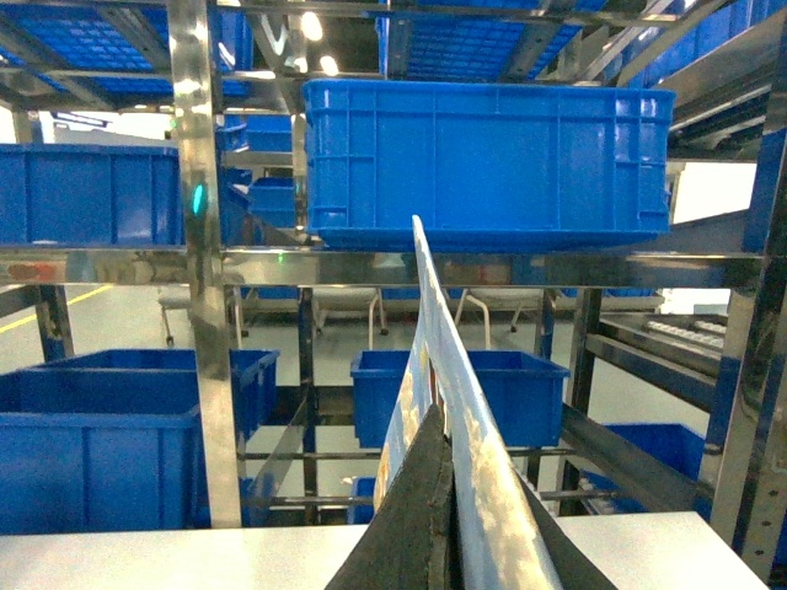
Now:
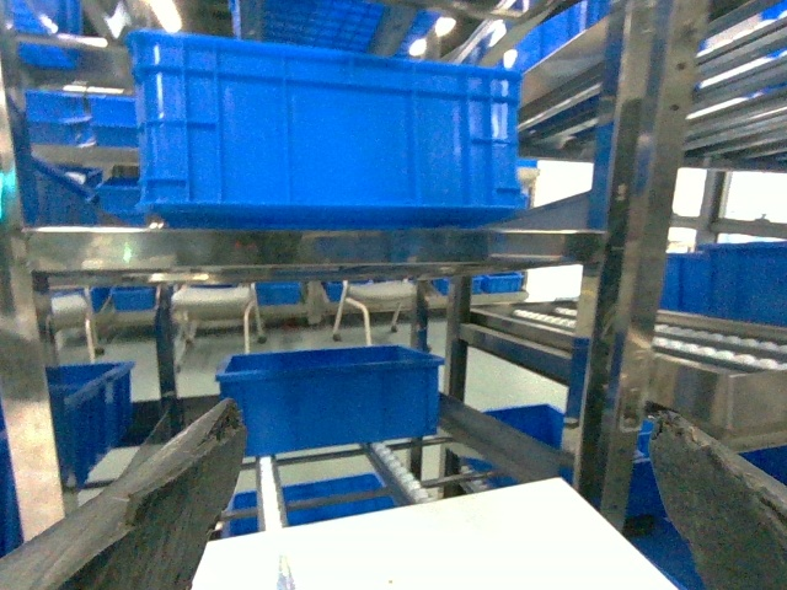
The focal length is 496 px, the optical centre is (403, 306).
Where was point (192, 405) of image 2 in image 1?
[326, 393]
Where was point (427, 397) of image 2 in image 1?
[550, 408]
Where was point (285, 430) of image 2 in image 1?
hidden
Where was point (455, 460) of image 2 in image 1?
[574, 473]
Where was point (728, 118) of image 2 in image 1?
out of view
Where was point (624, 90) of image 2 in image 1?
out of view
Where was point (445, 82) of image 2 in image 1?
[591, 107]
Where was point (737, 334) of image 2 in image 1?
out of view
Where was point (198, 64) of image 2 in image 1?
[360, 105]
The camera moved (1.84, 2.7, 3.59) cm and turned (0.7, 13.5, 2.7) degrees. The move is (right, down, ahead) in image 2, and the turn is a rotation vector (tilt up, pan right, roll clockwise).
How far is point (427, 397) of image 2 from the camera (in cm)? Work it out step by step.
Match in image 1: (550, 408)
Lens distortion: small
Without the rotation = (550, 408) rotated by (-0.7, -13.5, -2.7) degrees = (434, 406)
Shift in y = 406 - 397 = 9 px, too small to triangulate
Depth ≈ 107.4 cm
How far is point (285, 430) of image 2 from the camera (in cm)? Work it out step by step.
Match in image 1: hidden, so can't triangulate
Depth ≈ 98.8 cm
